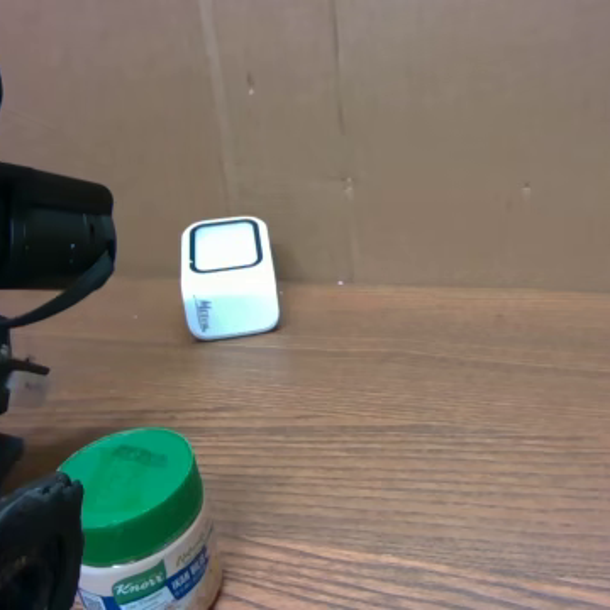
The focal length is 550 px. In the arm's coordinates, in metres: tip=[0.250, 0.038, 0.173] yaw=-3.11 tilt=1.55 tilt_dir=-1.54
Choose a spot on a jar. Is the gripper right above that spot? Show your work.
Jar: at (149, 565)
Where the gripper would land: below the picture
Offset right in the picture ~ -0.106 m
Offset up in the picture ~ 0.096 m
Picture right, in the arm's axes = (cos(yaw), sin(yaw)) = (cos(-3.11), sin(-3.11)) = (-1.000, -0.032)
Picture up, in the arm's axes = (-sin(yaw), cos(yaw)) = (0.032, -1.000)
Move = offset right * picture right + offset up * picture up = -0.106 * (-1.000, -0.032) + 0.096 * (0.032, -1.000) = (0.109, -0.093) m
Target = tip + move = (0.250, 0.038) + (0.109, -0.093) = (0.359, -0.055) m
Distance to move = sqrt(0.109**2 + (-0.093)**2) = 0.143 m
Lined up (within 0.02 m)? 0.143 >= 0.02, so no
